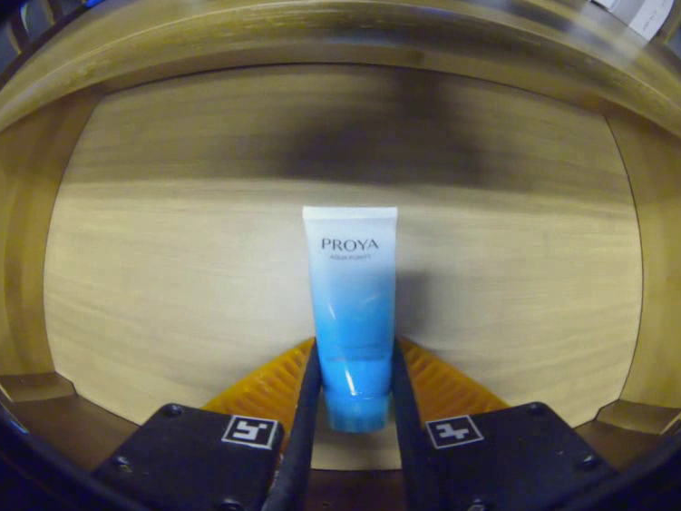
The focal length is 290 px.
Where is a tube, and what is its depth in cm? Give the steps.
Position in the image: (349, 230)
Endpoints: (314, 319), (393, 320)
Apparent span = sqrt((393 - 314)**2 + (320 - 319)**2) = 79 px
Physical span ~ 3.0 cm
Depth = focal length * physical span / apparent span = 290 * 3.0 / 79 = 11.0 cm
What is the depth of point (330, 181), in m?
0.144
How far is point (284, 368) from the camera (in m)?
0.105
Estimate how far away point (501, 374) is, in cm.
12.4
